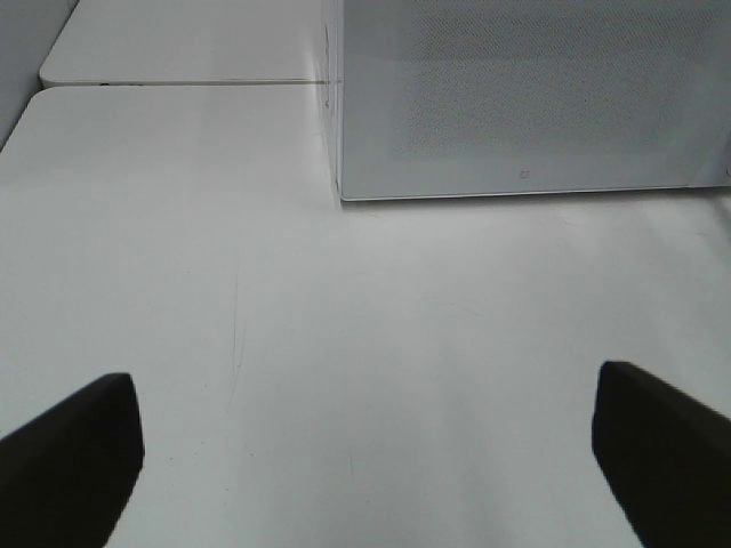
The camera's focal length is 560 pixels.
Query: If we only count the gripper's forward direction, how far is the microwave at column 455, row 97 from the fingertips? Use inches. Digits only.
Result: 15.4
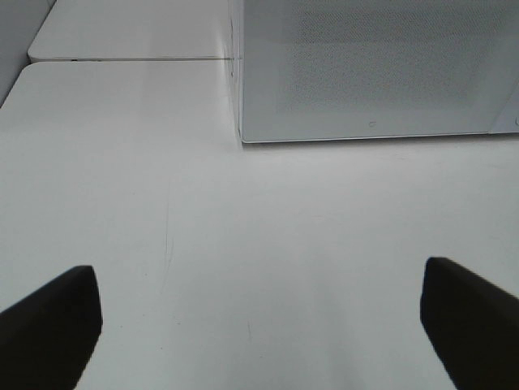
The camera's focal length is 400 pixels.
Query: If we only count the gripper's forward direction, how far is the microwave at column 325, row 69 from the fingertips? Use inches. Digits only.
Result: 15.4
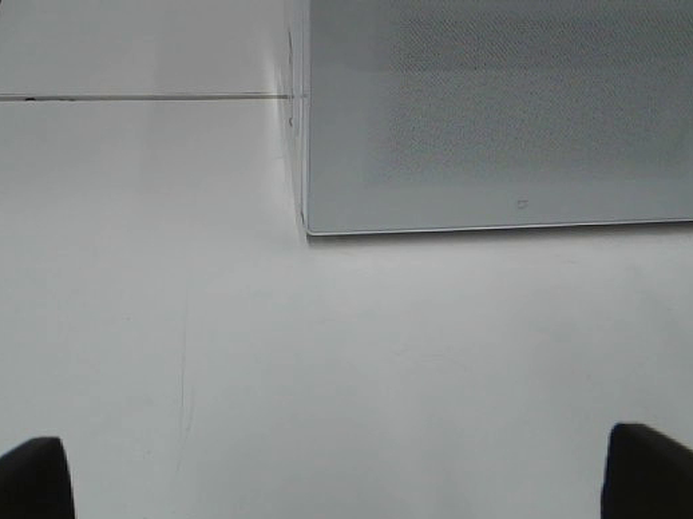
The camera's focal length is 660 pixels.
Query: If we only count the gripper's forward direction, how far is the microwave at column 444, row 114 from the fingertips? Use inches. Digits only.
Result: 15.4
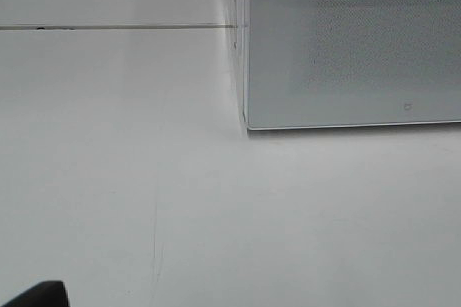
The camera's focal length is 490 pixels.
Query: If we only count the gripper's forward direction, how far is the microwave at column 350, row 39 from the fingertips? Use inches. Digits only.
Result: 15.4
